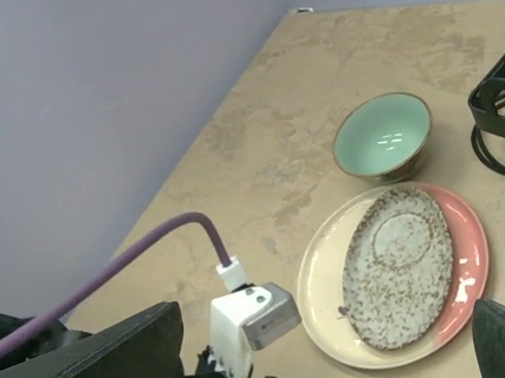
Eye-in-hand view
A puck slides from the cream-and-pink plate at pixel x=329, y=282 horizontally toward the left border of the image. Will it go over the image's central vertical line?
yes
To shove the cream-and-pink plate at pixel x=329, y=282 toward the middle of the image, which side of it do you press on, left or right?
right
